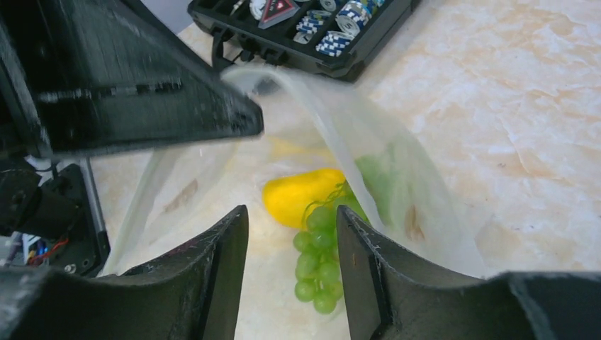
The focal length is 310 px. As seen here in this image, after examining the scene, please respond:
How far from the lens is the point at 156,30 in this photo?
11.6 centimetres

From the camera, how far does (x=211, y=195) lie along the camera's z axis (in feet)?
1.315

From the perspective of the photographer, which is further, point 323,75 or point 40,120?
point 323,75

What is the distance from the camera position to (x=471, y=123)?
0.341 meters

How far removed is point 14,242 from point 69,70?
1.686 feet

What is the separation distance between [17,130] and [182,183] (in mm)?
319

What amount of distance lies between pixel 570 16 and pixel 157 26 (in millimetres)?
465

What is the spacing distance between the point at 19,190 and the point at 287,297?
0.336 m

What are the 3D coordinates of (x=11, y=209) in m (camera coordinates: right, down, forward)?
(-0.333, 0.043, 0.349)

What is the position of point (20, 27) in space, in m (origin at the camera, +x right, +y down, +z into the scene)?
(-0.096, -0.049, 0.104)

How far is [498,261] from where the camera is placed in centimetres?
27.7

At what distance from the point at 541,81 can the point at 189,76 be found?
387 millimetres

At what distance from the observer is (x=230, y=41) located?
48.9 centimetres

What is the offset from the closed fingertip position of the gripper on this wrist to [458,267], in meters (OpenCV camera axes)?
(0.149, 0.067, 0.130)

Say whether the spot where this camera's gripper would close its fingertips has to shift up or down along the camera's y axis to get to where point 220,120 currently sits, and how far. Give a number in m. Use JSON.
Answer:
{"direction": "up", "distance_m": 0.042}

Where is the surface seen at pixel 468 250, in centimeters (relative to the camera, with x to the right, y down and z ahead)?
(15.8, 7.4, 28.6)

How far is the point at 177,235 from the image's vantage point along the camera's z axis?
39.0 centimetres

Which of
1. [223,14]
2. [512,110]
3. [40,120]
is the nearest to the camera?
[40,120]

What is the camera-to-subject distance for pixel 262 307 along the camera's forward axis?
1.054 feet

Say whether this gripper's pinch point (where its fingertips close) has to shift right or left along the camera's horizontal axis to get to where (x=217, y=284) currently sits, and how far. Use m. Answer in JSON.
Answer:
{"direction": "left", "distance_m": 0.020}

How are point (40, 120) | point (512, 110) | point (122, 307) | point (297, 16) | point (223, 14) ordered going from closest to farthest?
1. point (122, 307)
2. point (40, 120)
3. point (512, 110)
4. point (297, 16)
5. point (223, 14)

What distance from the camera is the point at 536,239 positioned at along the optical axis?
0.276 metres

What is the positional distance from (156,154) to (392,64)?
36.3 cm

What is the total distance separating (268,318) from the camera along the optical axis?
1.031 ft

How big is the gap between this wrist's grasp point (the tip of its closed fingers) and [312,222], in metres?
0.130

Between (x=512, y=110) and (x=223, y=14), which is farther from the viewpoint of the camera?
(x=223, y=14)

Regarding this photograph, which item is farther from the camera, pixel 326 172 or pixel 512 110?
pixel 512 110
